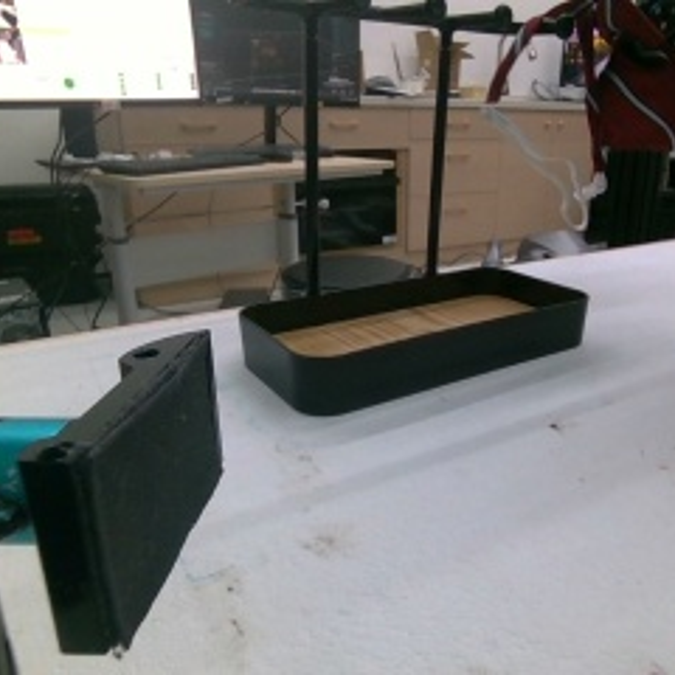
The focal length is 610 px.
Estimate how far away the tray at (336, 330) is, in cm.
35.4
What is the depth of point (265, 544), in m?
0.204
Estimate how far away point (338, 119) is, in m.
2.683
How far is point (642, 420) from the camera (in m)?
0.290
